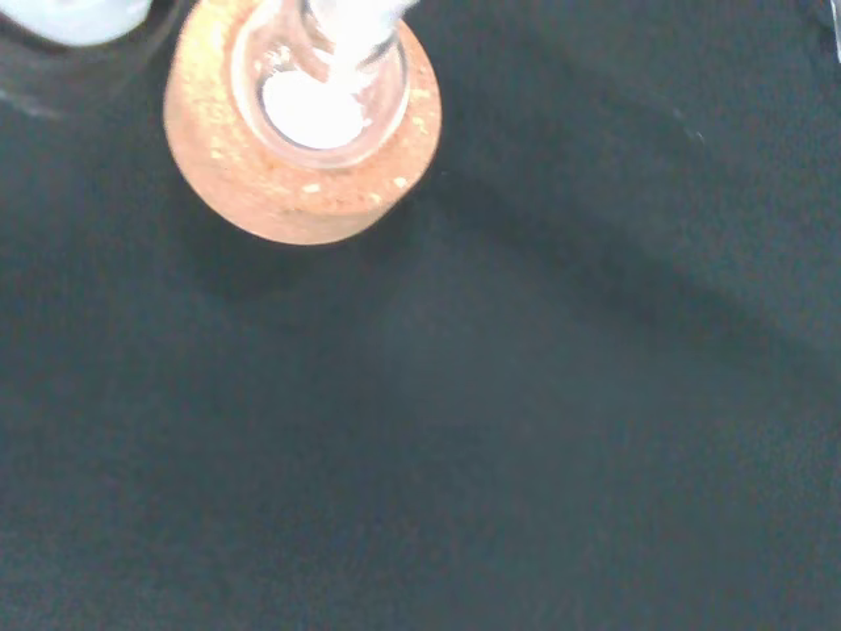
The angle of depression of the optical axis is 63°.
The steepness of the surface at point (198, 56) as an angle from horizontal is 10°.
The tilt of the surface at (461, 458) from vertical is 90°.
